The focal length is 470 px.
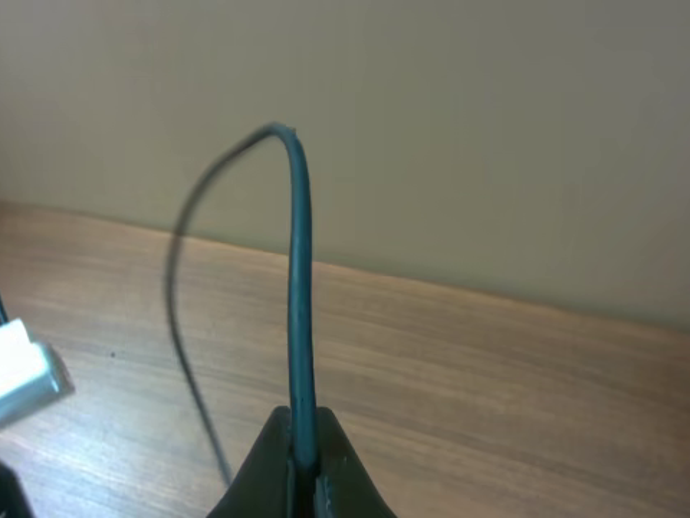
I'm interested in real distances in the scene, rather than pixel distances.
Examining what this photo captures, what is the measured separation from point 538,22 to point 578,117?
0.108 metres

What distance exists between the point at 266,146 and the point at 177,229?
0.249 meters

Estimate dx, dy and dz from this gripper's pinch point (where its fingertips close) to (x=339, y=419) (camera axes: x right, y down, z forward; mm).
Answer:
(2, 142, 422)

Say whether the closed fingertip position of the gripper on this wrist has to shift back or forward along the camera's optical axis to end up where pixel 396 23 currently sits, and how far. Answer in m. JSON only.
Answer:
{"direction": "forward", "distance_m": 0.382}

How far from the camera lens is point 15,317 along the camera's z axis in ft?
1.990

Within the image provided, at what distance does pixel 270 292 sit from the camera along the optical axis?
655 mm

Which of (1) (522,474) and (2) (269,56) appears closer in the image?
(1) (522,474)

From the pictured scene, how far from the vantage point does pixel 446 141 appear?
548 millimetres

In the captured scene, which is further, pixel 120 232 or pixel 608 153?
pixel 120 232

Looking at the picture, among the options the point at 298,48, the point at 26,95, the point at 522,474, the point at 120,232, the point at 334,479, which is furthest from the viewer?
the point at 120,232

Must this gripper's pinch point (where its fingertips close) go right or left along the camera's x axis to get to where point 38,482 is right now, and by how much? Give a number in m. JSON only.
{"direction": "left", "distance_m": 0.305}

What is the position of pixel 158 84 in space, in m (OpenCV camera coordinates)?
(-0.241, -0.226, 0.582)

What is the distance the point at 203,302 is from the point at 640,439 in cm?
53.7

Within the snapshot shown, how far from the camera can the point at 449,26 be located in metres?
0.468

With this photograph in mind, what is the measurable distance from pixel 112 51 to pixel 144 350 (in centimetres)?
38.4

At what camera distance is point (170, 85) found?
0.580 m

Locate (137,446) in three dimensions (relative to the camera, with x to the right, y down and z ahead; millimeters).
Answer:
(-223, 201, 481)

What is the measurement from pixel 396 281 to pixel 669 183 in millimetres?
333

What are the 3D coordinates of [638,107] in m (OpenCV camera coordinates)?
(0.287, -0.149, 0.480)

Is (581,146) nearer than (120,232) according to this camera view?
Yes

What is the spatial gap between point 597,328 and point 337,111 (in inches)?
16.92

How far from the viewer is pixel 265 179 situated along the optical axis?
2.113ft

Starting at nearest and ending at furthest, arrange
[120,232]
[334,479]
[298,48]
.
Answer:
[334,479], [298,48], [120,232]

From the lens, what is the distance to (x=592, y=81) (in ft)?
1.551

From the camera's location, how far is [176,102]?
596 millimetres

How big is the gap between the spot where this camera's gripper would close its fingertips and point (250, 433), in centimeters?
44.4

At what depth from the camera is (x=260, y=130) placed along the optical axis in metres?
0.593
